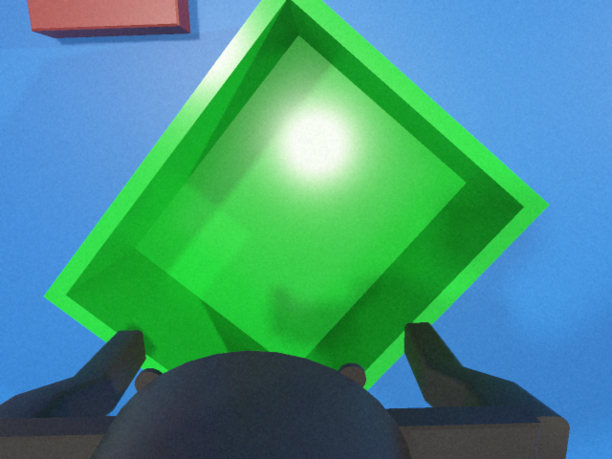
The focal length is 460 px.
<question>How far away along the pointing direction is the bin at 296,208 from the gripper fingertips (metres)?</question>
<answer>0.121 metres.</answer>
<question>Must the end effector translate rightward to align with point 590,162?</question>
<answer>Yes.</answer>
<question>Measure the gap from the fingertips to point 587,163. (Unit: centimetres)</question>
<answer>19.9 centimetres.</answer>
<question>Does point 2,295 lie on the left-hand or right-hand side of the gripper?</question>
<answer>Left.</answer>
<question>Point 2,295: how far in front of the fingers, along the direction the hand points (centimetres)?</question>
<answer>12.9 centimetres.</answer>
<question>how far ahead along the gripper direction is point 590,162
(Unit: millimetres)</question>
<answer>118 millimetres.</answer>
